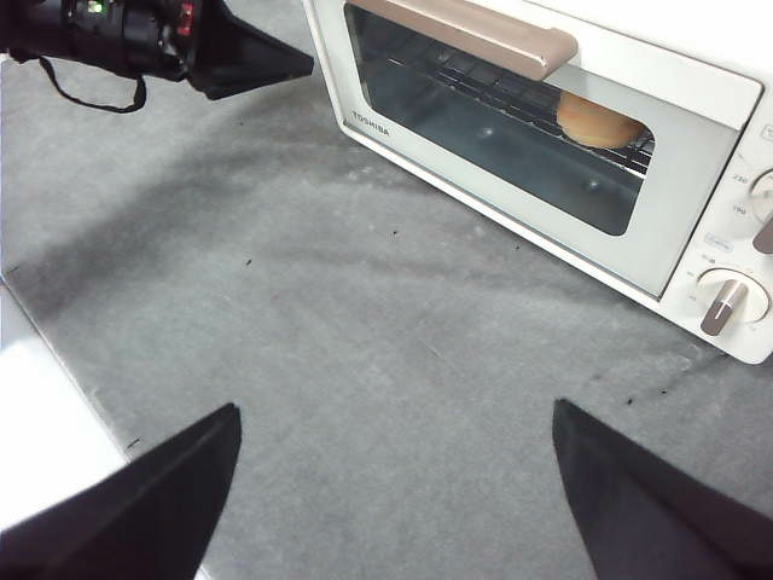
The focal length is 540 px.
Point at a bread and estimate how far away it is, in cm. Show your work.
Pixel: (588, 123)
Opposite edges: (557, 110), (630, 141)
Size in the image = √((630 − 557)² + (141 − 110)²) = 79 px
True size ≈ 4.8 cm
Distance = focal length × true size / size in the image = 540 × 4.8 / 79 = 32.8 cm
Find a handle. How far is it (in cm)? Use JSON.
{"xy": [527, 48], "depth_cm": 24.5}
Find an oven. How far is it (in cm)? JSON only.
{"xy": [610, 145], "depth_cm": 32.1}
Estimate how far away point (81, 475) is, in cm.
36.6
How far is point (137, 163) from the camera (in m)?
0.530
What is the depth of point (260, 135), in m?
0.529
